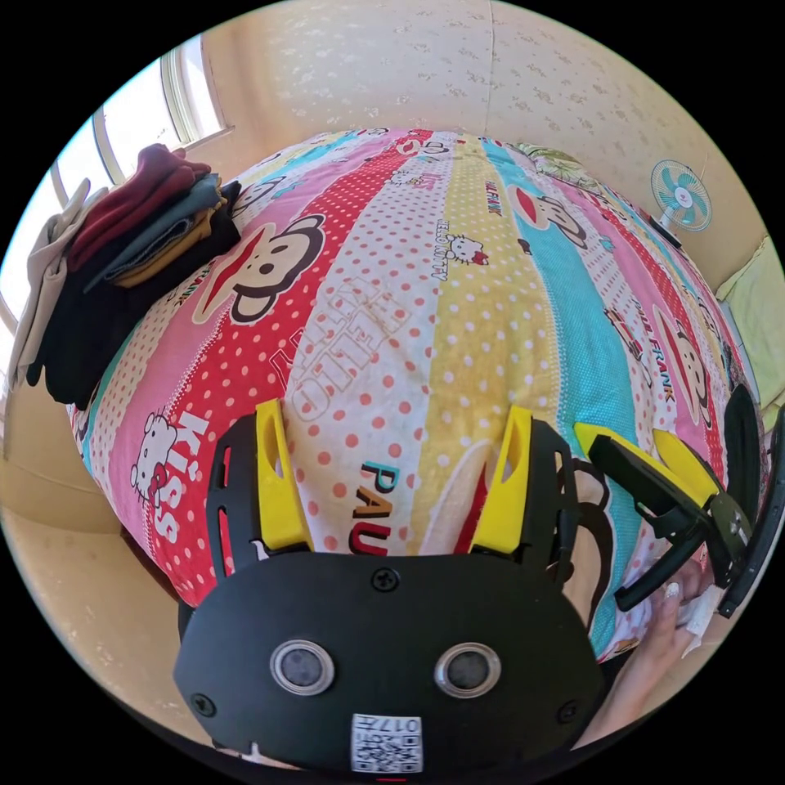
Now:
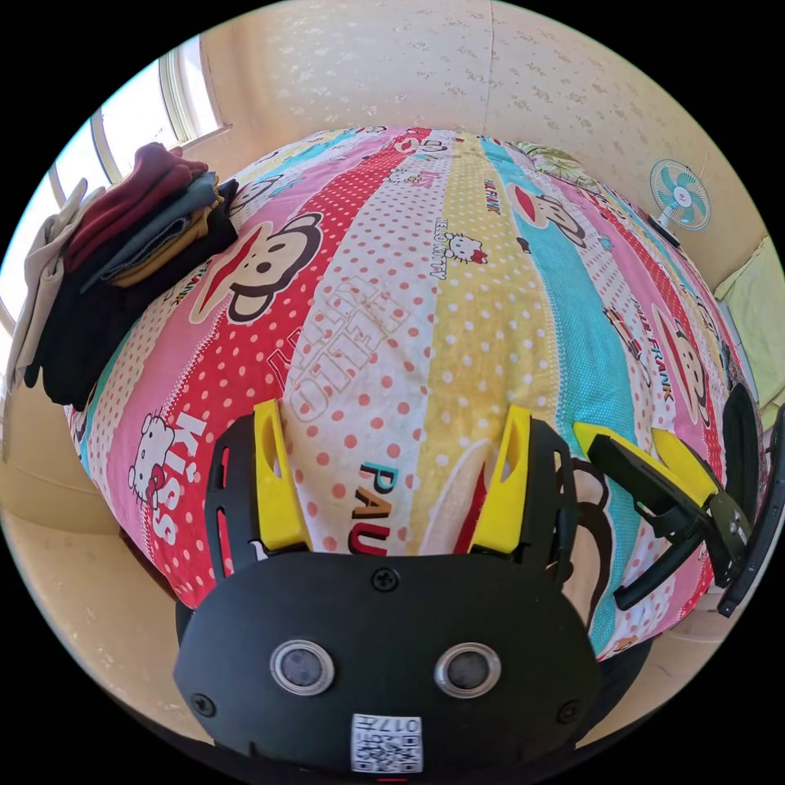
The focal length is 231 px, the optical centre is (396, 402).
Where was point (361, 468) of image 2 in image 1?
[362, 467]
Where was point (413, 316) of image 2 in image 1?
[414, 317]
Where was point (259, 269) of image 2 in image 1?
[262, 270]
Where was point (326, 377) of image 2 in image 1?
[328, 376]
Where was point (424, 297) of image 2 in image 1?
[426, 298]
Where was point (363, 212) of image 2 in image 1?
[365, 214]
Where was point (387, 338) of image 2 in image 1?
[388, 339]
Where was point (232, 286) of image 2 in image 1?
[235, 287]
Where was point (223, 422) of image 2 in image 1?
[225, 421]
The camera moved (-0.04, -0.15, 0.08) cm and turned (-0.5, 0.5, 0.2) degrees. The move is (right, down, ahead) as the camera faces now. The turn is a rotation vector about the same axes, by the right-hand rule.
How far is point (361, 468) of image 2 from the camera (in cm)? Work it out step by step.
Same point in image 1: (362, 467)
Lens distortion: small
Without the rotation = (362, 467) rotated by (0.5, -0.5, -0.2) degrees = (360, 465)
Disparity in y = 465 - 468 = -3 px, too small to triangulate
Estimated depth: about 13.1 cm
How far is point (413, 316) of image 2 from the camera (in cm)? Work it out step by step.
Same point in image 1: (414, 317)
Lens distortion: small
Without the rotation = (414, 317) rotated by (0.5, -0.5, -0.2) degrees = (412, 315)
Disparity in x = 412 - 413 = -1 px, too small to triangulate
Estimated depth: about 16.9 cm
